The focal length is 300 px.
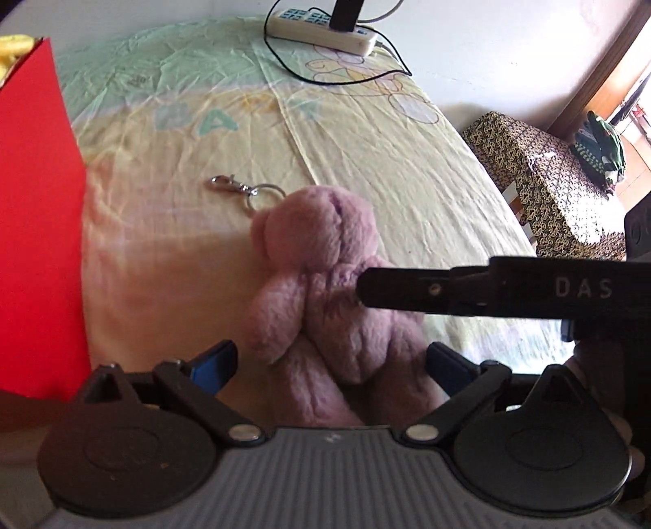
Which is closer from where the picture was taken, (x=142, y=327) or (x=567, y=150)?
(x=142, y=327)

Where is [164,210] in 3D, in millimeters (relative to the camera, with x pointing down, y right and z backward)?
(-41, -116, -179)

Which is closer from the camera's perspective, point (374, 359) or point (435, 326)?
point (374, 359)

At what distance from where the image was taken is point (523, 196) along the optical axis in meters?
0.671

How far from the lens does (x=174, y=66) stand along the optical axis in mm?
264

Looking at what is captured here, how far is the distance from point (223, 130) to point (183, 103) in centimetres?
6.6

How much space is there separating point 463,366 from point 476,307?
0.023 metres

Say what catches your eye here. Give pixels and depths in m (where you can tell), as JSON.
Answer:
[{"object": "keyring clip", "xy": [240, 187]}, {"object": "power strip", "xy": [321, 29], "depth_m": 0.331}]

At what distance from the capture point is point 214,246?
6.94 inches

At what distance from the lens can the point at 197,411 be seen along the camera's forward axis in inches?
2.58

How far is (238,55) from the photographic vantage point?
29.8cm

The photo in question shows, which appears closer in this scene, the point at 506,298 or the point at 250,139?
the point at 506,298

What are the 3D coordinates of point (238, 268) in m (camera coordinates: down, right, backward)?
(-0.001, -0.058, -0.174)

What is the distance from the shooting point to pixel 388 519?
0.036 meters

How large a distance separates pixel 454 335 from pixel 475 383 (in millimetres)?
115

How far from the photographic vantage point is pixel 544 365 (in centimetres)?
19.6

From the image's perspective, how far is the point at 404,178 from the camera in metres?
0.249

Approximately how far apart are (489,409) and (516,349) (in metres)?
0.155
